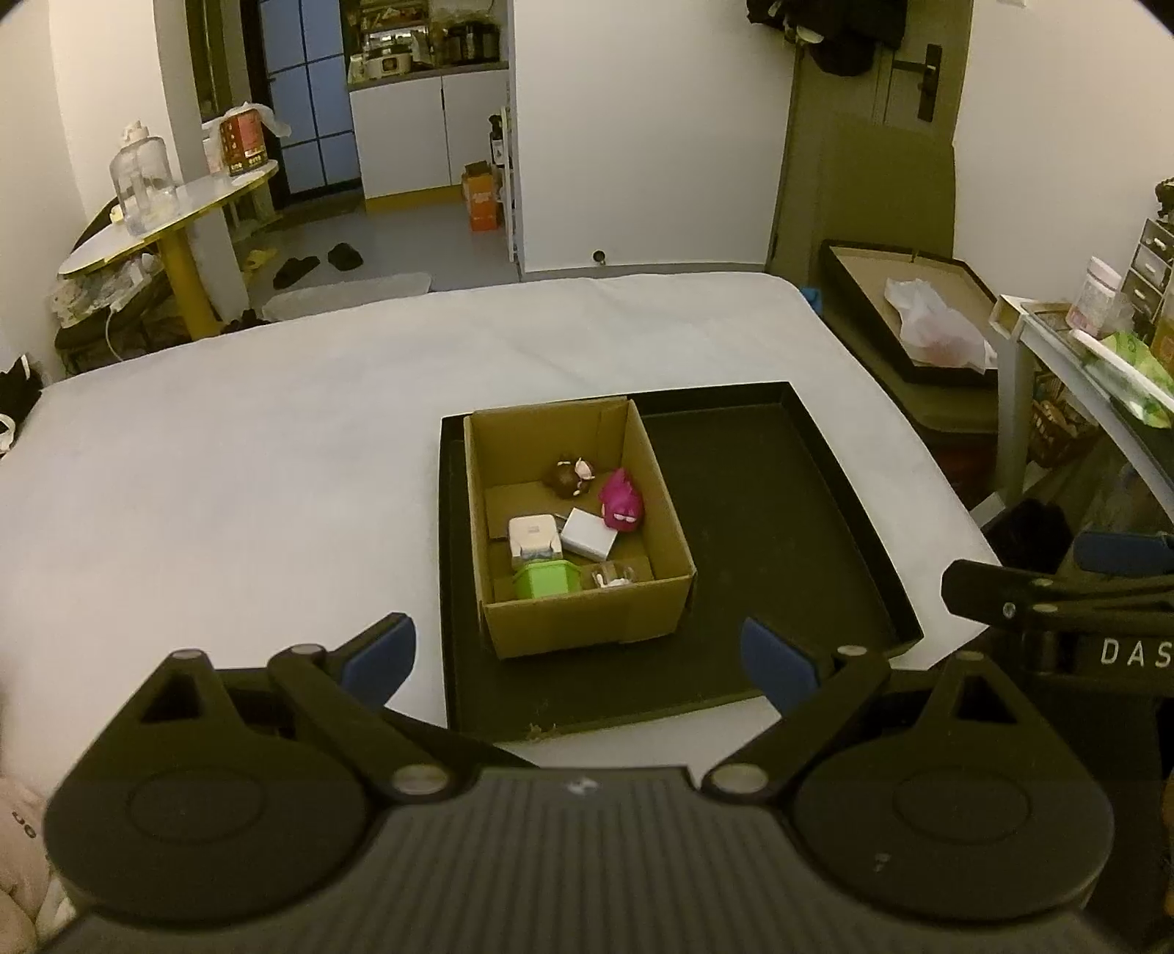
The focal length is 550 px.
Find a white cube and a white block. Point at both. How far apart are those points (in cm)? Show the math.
White cube: pixel (533, 534), depth ≈ 42.6 cm
White block: pixel (588, 534), depth ≈ 45.4 cm
Gap across the image ≈ 4.4 cm
Depth gap = 45.4 - 42.6 = 2.8 cm
Distance = √(gap across the image² + depth gap²) = √(4.4² + 2.8²) = 5.2 cm
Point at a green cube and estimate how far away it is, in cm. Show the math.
Pixel: (547, 578)
Opposite edges: (514, 581), (580, 576)
Span in pixels = √((580 - 514)² + (581 - 576)²) = 66 px
Actual span ≈ 4.9 cm
Depth = focal length · actual span / span in pixels = 550 · 4.9 / 66 = 40.8 cm
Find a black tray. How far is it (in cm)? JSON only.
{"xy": [771, 513], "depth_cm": 49.9}
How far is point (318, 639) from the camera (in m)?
0.406
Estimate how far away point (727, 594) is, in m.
0.439
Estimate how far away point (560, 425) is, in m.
0.471
